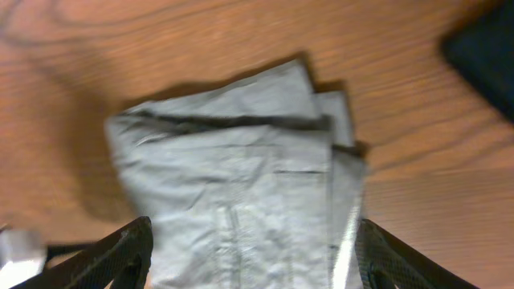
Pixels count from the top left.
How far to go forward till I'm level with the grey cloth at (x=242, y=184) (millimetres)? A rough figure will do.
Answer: 156 mm
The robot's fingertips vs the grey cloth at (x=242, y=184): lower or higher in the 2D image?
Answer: lower
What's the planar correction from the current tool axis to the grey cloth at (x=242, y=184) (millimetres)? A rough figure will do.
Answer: left by 14 mm, down by 79 mm
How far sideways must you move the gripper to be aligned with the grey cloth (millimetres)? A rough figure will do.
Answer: left by 14 mm
